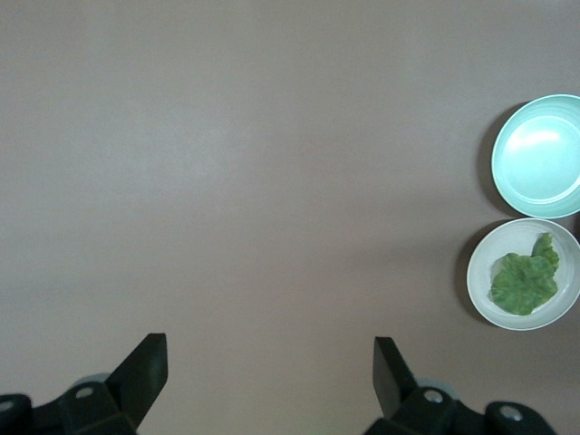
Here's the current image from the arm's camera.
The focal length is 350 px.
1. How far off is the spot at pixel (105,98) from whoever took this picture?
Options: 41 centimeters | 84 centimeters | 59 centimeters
59 centimeters
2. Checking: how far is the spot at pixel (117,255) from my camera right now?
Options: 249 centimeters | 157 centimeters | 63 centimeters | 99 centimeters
63 centimeters
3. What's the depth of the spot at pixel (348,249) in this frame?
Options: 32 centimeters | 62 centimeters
62 centimeters
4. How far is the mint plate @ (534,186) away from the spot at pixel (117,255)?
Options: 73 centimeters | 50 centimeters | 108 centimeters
73 centimeters
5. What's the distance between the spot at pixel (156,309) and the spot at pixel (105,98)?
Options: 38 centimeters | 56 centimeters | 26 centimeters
38 centimeters
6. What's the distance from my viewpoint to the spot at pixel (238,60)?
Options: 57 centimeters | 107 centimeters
57 centimeters
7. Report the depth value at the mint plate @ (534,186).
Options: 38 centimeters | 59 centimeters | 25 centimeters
59 centimeters
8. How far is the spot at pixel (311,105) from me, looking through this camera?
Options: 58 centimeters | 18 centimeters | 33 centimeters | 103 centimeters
58 centimeters
